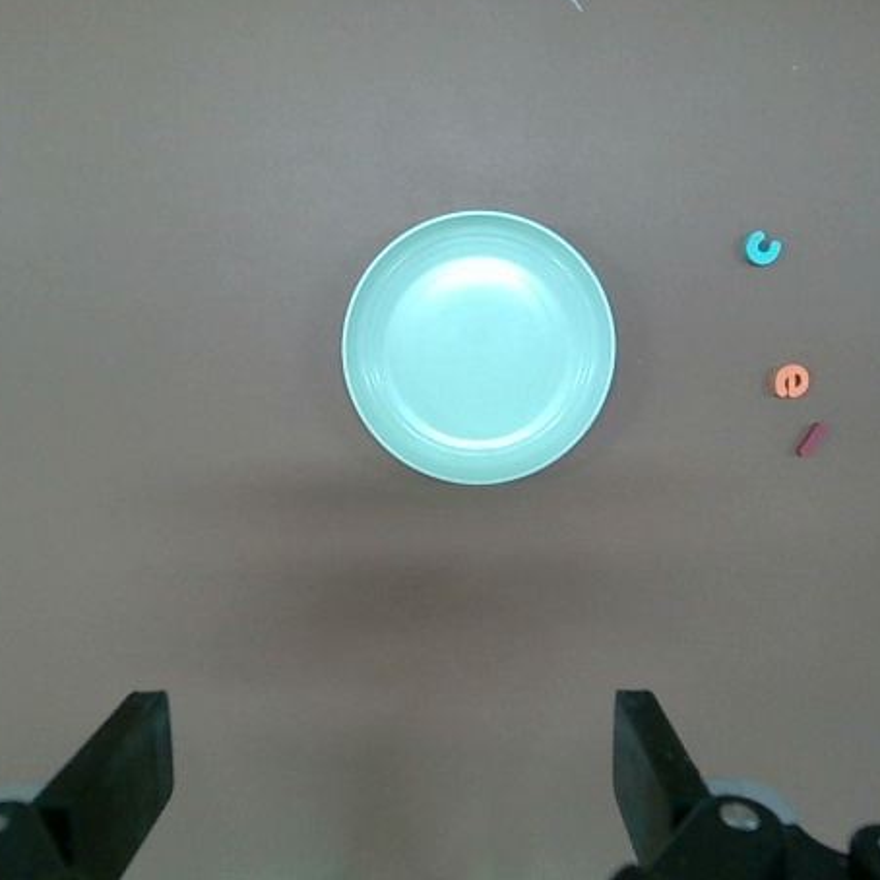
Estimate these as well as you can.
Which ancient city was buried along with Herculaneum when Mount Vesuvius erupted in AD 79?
Pompeii was buried along with Herculaneum in that eruption.

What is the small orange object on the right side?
It looks like a small letter piece, possibly a lowercase "a" or "e".

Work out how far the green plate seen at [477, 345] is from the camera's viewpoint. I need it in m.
The depth is 0.557 m.

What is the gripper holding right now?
Nothing, it's empty

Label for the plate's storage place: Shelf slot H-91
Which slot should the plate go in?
Slot H-91

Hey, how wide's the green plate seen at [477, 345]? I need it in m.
Just about 0.197 m.

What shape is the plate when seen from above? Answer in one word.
Round

